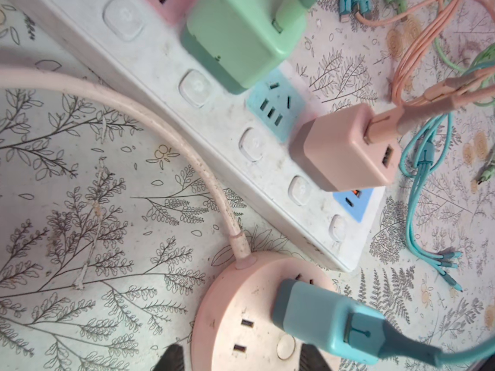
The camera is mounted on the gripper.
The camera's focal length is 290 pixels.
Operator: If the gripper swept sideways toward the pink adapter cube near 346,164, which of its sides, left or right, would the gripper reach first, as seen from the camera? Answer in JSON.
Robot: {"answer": "left"}
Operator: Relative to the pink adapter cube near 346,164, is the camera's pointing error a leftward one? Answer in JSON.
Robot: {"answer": "yes"}
